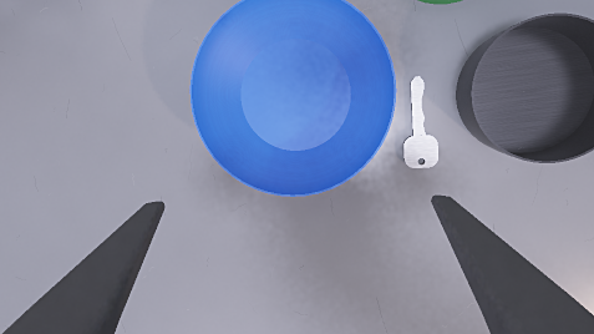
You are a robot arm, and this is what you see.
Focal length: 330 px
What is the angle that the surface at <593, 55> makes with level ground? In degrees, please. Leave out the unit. 87
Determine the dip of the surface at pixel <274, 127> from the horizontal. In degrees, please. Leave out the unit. 0
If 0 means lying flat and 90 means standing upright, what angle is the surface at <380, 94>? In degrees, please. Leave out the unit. 47
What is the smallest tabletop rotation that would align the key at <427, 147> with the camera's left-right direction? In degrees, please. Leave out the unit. 85
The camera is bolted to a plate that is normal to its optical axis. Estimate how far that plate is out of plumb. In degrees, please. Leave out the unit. 76
